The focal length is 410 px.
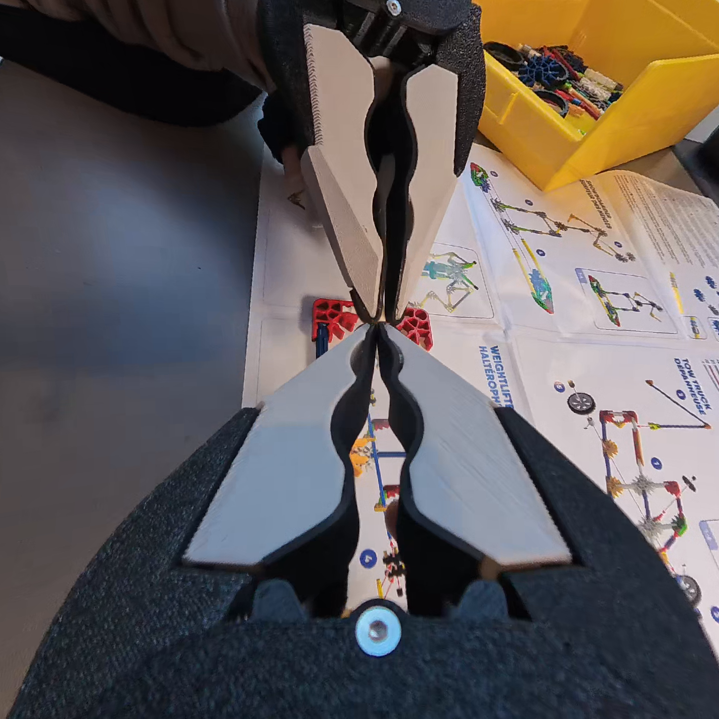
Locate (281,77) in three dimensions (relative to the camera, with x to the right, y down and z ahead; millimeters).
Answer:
(-25, -94, 140)

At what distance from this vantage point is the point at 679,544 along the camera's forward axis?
0.621 feet

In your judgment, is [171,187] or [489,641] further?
[171,187]

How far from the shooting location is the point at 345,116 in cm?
14.7

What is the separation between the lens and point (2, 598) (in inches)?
5.17

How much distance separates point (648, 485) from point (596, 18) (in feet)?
1.761

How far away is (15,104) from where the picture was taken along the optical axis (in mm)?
241

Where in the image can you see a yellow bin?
(632, 43)

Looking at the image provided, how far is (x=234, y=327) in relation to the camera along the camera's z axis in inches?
7.84

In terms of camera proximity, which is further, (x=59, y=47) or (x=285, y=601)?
(x=59, y=47)

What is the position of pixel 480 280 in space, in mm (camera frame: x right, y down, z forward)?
(78, -50, 254)

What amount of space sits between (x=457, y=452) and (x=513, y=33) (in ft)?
1.727

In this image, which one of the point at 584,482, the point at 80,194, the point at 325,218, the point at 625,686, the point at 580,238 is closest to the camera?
the point at 625,686

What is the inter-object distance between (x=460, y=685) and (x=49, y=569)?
5.86 inches

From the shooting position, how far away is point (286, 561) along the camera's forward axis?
0.064 m

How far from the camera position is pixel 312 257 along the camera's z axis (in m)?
0.233

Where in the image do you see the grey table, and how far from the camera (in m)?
[83,304], 0.188 m

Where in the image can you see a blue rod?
(321,340)

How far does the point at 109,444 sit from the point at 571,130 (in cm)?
32.9

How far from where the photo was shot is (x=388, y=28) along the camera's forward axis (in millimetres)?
156
